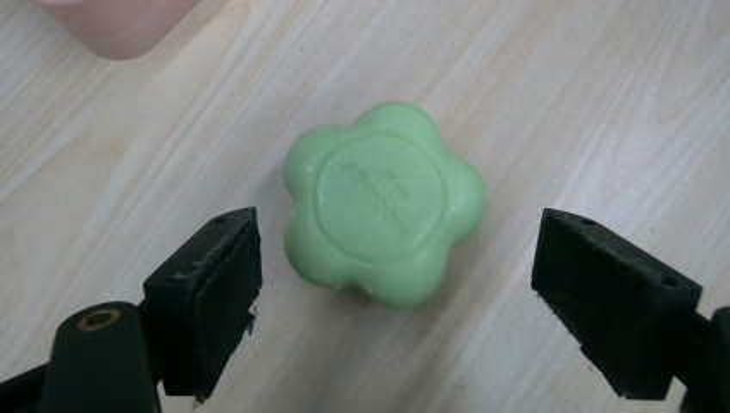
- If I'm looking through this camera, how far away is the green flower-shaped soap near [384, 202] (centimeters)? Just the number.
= 10.8
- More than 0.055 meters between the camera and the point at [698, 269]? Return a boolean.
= True
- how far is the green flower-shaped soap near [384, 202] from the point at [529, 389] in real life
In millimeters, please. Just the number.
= 89
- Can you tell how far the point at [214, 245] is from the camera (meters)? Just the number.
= 0.075
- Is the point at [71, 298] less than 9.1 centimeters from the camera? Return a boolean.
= False
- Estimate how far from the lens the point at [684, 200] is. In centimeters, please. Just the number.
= 14.1
